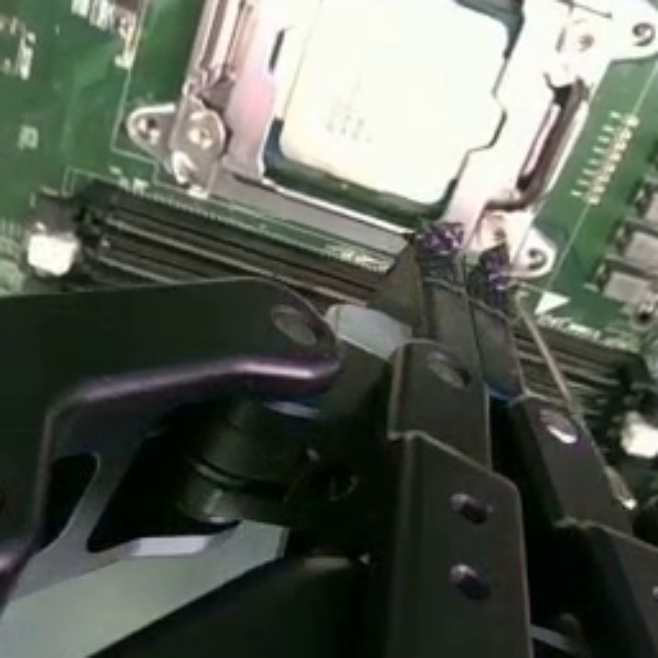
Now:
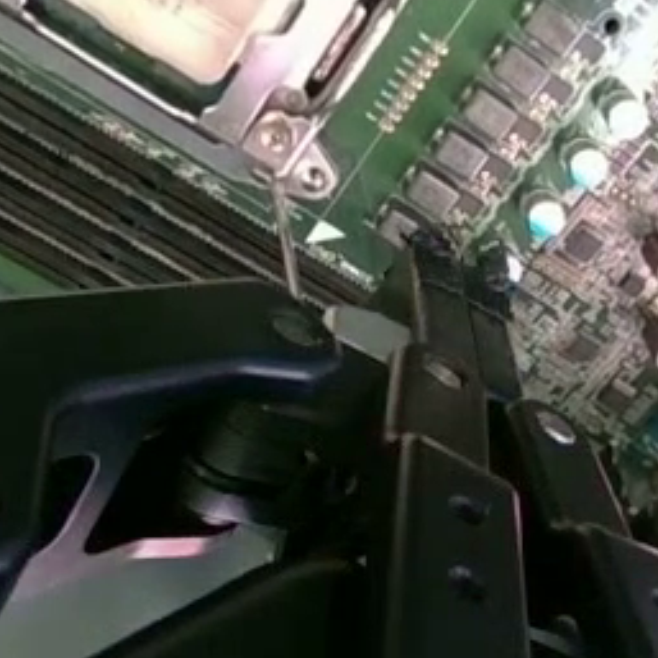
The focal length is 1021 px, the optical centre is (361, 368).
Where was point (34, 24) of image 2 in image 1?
[272, 186]
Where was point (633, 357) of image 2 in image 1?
out of view
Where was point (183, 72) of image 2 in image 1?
[408, 198]
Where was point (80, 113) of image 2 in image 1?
[319, 249]
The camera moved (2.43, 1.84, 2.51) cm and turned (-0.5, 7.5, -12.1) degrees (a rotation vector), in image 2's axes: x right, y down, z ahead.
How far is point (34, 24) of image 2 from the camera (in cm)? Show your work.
In image 1: (272, 186)
Lens distortion: small
With the camera's turn undone = (272, 186) rotated by (0.5, -7.5, 12.1) degrees = (178, 144)
Shift in x = 178 - 34 = 144 px
Pixels from centre = 178 - 361 = -183 px
Depth = (focal length × move right - pixels from centre × move ahead) / shift = (1021 × 2.43 - (-183) × 2.51) / 144 = (2481.03 - (-459.33)) / 144 = 2940.36 / 144 = 20.4 cm
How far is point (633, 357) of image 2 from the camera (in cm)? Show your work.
In image 1: out of view, so can't triangulate
Depth by eye ≈ 24.2 cm
